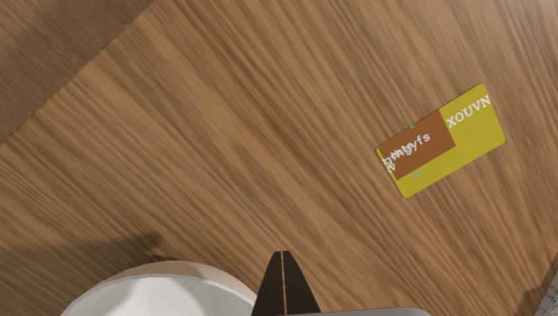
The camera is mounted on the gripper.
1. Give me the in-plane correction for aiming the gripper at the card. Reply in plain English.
Shift 0.12 m right and 0.04 m up.
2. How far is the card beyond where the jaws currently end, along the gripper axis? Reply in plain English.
Close to 0.07 m.
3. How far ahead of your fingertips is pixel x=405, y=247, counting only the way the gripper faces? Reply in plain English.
Still 0.07 m.
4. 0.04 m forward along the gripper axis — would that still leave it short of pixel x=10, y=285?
Yes.
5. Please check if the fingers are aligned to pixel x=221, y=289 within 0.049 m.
No.
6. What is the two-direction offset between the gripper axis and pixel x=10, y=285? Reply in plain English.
The offset is 0.23 m left and 0.08 m down.
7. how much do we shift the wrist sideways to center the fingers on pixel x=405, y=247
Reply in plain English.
Approximately 0.11 m right.
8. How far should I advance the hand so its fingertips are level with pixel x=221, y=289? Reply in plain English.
Looks like 0.07 m.
